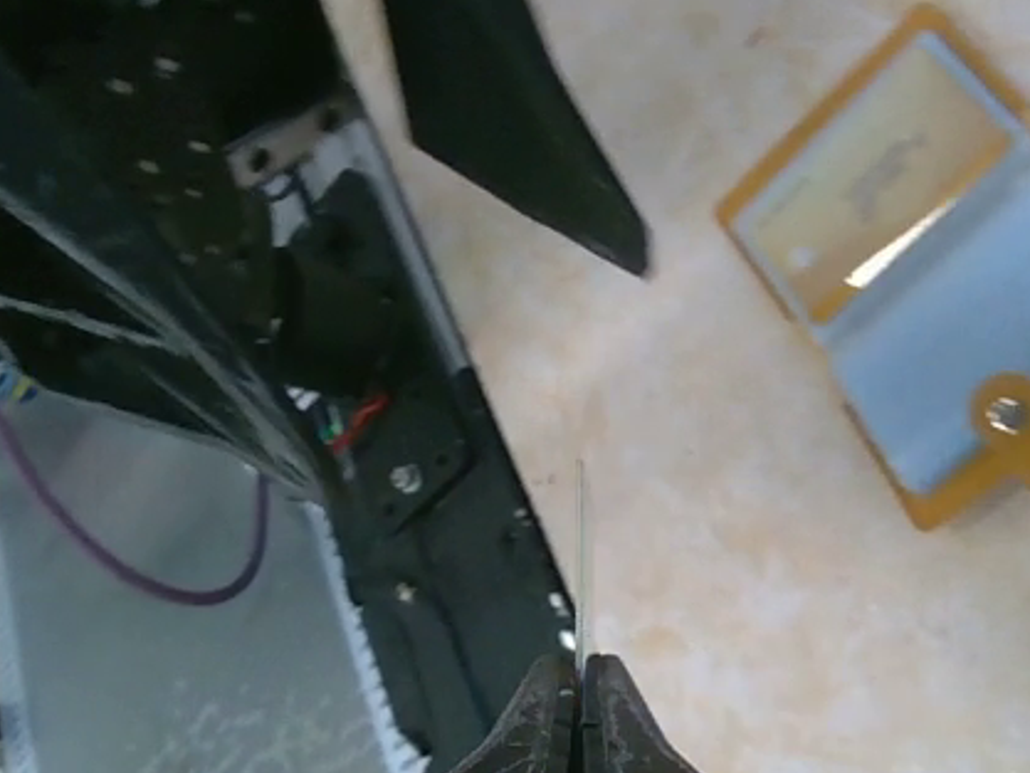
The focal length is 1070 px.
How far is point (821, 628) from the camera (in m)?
0.373
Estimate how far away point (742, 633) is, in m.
0.393
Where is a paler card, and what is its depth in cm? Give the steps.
Position in the image: (860, 166)
Endpoints: (773, 275), (964, 92)
Span in pixels = √((964 - 773)² + (275 - 92)²) = 265 px
True span ≈ 8.7 cm
Depth = focal length · true span / span in pixels = 1070 · 8.7 / 265 = 35.1 cm
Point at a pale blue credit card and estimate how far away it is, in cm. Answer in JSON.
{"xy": [1009, 302], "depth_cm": 32.6}
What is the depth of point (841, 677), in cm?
36.6
